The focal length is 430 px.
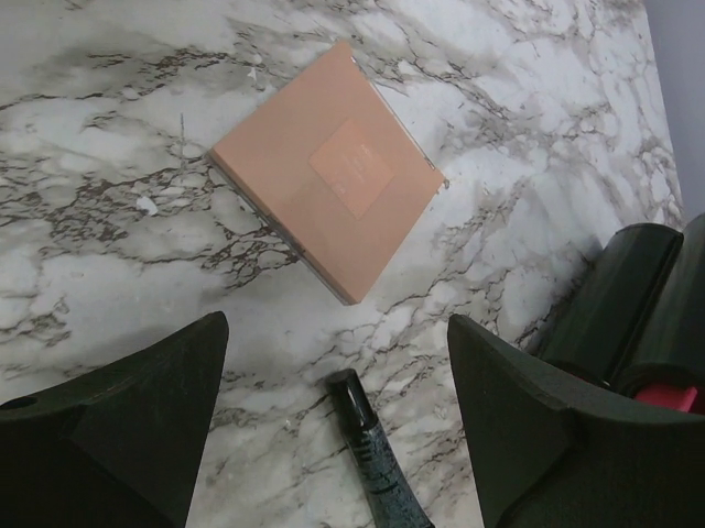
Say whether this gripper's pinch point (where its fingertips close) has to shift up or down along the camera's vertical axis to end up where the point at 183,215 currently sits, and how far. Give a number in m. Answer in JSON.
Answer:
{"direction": "up", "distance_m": 0.042}

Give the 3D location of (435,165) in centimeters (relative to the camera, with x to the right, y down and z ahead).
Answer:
(5.2, -6.8, 28.3)

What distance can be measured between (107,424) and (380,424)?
171mm

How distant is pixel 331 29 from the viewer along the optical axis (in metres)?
0.246

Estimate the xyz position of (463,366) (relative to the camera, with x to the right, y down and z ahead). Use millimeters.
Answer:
(32, 29, 128)

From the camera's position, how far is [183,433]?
11.2 centimetres

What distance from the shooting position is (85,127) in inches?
6.55

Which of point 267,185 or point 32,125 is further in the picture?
point 267,185

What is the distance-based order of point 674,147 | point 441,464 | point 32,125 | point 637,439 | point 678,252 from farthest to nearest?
point 674,147, point 678,252, point 441,464, point 32,125, point 637,439

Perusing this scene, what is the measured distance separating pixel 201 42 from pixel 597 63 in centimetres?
43.7

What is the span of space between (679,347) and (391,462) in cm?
16.8

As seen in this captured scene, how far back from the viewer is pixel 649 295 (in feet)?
0.999

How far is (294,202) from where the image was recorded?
0.668ft

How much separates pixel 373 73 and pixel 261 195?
0.399 feet

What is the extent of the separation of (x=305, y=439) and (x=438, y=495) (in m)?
0.098

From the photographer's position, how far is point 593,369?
0.853ft

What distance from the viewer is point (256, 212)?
204mm

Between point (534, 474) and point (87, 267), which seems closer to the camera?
point (534, 474)

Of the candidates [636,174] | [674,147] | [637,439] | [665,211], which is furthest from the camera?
[674,147]

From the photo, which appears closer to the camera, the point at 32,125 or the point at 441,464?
the point at 32,125

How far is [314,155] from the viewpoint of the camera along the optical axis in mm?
213

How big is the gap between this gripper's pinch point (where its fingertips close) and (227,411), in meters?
0.073

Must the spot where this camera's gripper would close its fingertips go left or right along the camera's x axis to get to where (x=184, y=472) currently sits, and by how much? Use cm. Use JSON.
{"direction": "left", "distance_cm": 3.8}

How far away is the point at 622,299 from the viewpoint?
305 mm

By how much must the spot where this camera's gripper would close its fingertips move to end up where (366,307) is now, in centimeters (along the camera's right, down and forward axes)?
(1.2, 0.2, 8.5)

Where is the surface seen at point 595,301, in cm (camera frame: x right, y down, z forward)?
(17.4, 2.4, 31.1)

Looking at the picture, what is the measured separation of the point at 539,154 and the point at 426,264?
0.574ft
